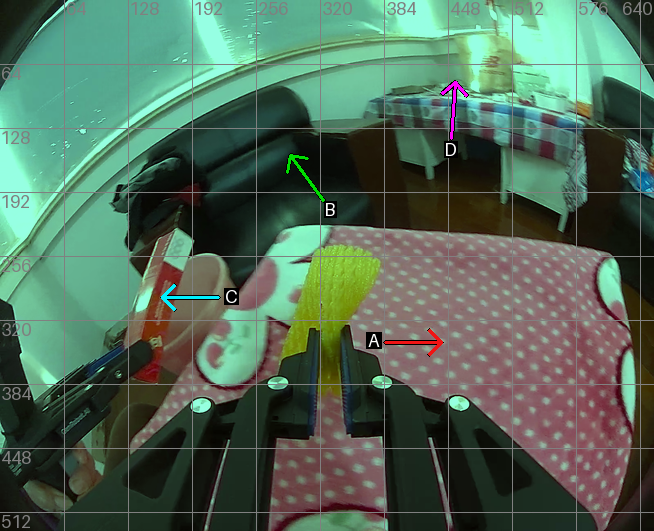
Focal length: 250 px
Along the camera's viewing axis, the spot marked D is 47.0 in out.
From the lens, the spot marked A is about 8.6 in away.
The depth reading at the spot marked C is 7.0 in.
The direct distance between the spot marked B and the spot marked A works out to 41.5 in.
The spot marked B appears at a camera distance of 41.3 in.
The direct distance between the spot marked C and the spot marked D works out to 75.8 in.
